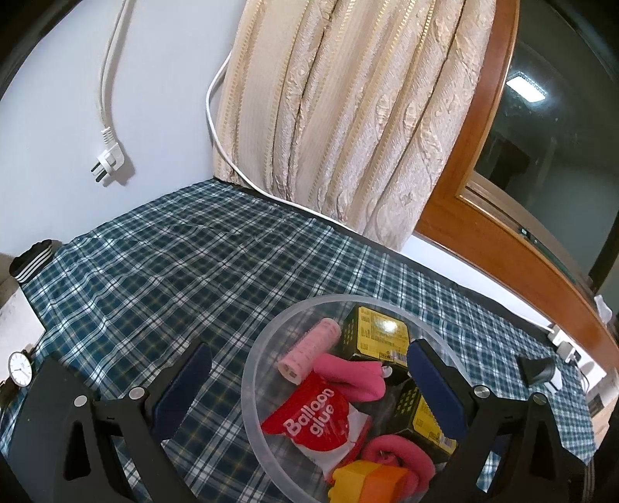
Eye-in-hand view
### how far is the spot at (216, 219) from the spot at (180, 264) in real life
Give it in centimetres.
12.1

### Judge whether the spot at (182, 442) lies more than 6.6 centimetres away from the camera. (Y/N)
Y.

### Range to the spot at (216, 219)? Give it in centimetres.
34.4

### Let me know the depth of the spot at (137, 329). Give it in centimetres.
16.7

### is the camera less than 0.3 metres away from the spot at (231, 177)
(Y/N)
N.

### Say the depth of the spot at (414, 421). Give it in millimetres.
141

